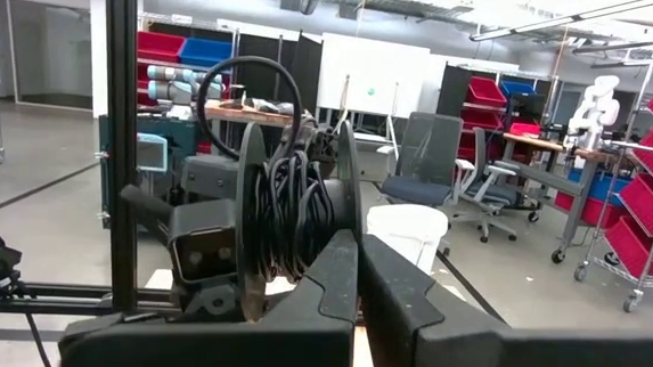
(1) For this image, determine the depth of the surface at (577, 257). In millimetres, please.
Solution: 3313 millimetres
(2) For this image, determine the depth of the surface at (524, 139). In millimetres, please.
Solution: 3591 millimetres
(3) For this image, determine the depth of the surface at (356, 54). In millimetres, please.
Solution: 4763 millimetres
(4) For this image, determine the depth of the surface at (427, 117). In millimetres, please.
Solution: 3149 millimetres
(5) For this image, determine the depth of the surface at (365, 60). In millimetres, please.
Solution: 4790 millimetres
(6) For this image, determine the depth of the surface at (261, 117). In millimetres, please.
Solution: 2383 millimetres
